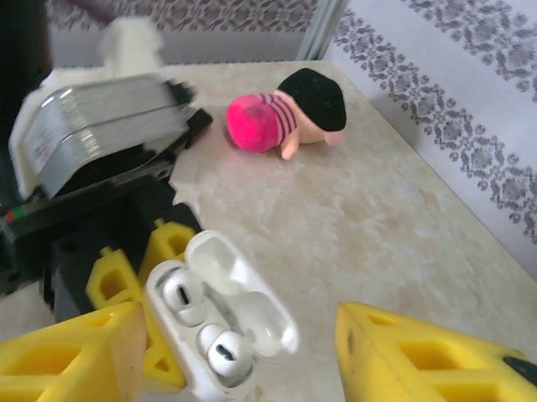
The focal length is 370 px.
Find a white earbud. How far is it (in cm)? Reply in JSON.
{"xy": [183, 292], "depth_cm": 14.2}
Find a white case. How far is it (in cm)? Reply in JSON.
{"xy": [241, 301], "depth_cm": 15.0}
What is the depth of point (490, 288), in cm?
46.5
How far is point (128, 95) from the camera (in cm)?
11.7
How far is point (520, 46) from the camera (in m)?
0.468
